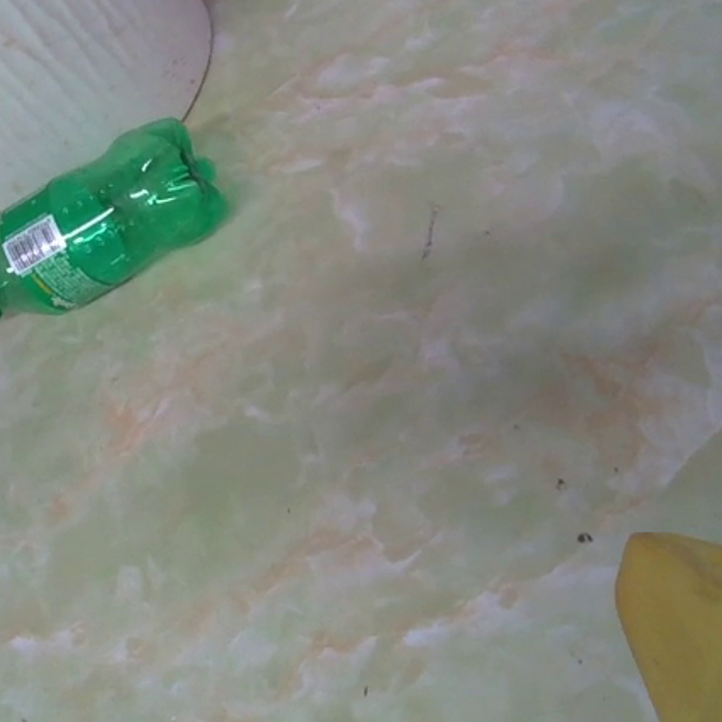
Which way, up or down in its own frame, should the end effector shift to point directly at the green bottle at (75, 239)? down
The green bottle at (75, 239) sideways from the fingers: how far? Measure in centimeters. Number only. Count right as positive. -9.5
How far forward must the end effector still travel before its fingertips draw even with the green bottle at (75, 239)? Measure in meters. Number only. 0.227
